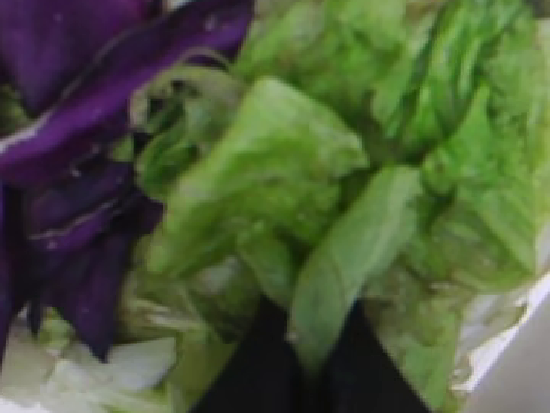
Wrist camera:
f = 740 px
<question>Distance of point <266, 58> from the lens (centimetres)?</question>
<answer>10.5 cm.</answer>
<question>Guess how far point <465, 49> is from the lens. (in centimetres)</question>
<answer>10.6 cm.</answer>
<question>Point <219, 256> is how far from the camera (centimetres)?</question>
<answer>11.9 cm.</answer>
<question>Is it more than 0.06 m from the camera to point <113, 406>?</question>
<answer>Yes.</answer>
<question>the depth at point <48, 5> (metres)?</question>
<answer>0.111 m.</answer>
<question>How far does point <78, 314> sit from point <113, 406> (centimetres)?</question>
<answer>1.8 cm.</answer>
